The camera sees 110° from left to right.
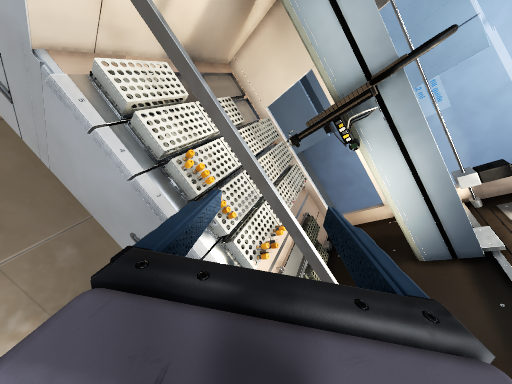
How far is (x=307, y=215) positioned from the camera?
1062mm

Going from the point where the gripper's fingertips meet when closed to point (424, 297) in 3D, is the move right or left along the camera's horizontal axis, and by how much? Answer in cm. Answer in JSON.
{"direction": "right", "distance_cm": 6.2}

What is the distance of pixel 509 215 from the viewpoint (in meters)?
0.680

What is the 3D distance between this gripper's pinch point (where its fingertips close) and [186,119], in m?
0.449

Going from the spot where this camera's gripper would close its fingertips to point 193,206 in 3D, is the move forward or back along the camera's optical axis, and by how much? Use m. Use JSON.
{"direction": "back", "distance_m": 0.056}

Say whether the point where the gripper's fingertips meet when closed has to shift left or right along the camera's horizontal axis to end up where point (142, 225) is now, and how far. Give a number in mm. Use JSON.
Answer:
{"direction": "left", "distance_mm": 420}

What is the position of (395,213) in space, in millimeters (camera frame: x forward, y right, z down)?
(681, 524, 81)

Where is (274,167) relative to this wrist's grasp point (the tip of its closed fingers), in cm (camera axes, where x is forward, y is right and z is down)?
(56.8, 6.0, -12.3)

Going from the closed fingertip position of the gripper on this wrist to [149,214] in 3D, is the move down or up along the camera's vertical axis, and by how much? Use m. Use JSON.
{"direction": "down", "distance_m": 0.052}

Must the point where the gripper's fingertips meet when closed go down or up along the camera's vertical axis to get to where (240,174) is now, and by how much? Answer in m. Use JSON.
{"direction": "up", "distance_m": 0.077}

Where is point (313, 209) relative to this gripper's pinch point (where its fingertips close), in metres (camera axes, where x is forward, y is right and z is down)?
(0.951, 0.348, 0.094)

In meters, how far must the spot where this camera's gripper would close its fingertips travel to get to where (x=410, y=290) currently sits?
0.134

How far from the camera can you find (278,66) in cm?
91.1

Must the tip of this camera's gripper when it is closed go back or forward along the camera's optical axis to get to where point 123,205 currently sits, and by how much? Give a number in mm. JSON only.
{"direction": "forward", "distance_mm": 425}

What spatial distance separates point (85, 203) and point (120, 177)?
19.50 inches

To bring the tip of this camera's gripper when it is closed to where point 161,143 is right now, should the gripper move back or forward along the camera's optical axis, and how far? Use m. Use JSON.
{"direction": "forward", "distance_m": 0.238}

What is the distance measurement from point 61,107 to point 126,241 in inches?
22.36

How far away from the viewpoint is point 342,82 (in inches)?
22.14

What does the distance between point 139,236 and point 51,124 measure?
45.7 centimetres

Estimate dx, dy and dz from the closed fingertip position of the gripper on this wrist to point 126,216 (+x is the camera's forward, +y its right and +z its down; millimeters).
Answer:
(464, -498, 73)
